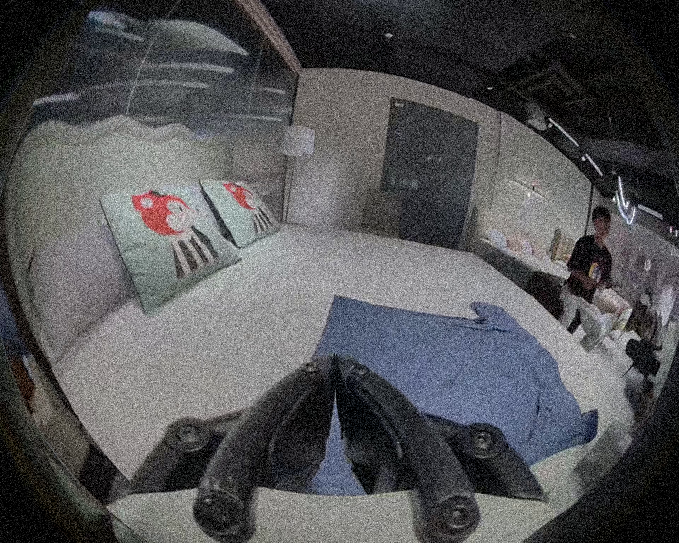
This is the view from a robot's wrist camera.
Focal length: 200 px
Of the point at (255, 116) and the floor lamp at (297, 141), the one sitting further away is the floor lamp at (297, 141).
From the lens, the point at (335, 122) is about 8 feet away.
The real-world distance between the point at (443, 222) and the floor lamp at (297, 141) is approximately 8 feet.
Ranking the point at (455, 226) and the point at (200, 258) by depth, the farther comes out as the point at (455, 226).
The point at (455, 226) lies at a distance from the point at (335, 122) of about 8 feet.
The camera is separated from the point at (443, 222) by 9 feet.
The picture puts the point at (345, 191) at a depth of 9 feet.
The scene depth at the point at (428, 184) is 8 feet.
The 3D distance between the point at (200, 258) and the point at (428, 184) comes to 10 feet.
